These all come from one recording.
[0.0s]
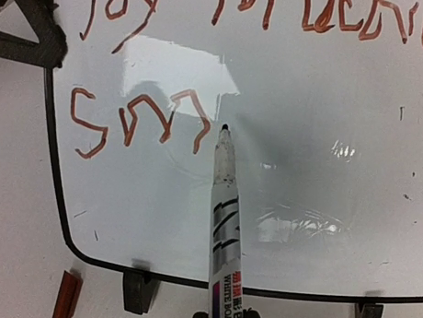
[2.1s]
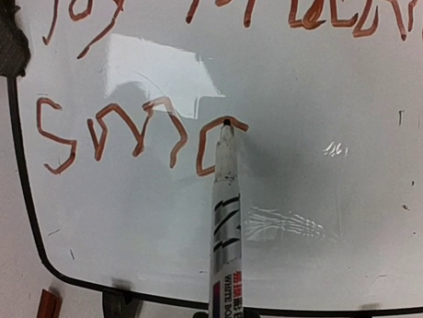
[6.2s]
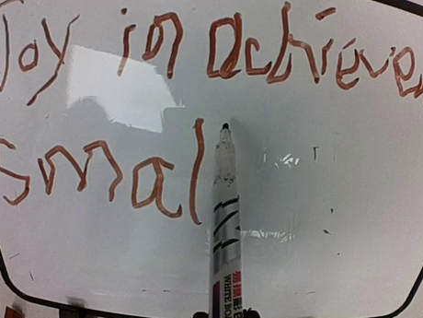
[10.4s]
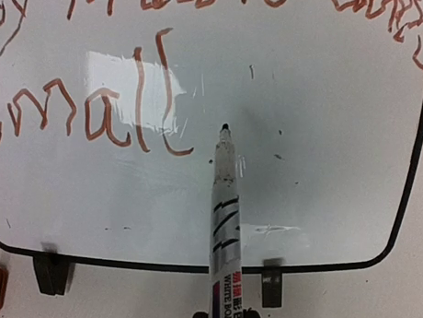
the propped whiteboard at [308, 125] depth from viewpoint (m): 0.16
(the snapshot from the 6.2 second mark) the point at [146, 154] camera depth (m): 0.15
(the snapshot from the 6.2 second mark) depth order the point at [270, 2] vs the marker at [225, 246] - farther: point at [270, 2]
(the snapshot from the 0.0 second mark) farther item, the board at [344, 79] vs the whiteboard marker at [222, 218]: board
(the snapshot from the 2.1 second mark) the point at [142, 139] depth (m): 0.14
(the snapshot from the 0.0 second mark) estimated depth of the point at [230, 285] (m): 0.09
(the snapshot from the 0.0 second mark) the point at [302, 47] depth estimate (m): 0.13
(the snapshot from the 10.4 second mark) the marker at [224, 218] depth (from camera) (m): 0.10
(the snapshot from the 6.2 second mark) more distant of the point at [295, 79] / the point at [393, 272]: point at [393, 272]
